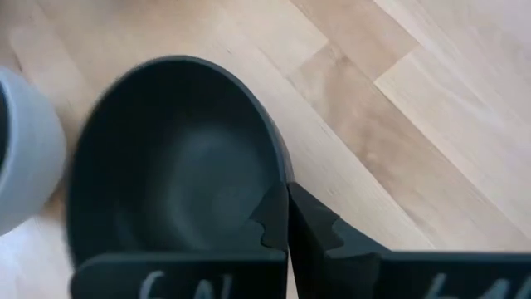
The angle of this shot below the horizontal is 77°.
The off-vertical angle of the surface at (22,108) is 11°.
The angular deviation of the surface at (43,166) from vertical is 19°.
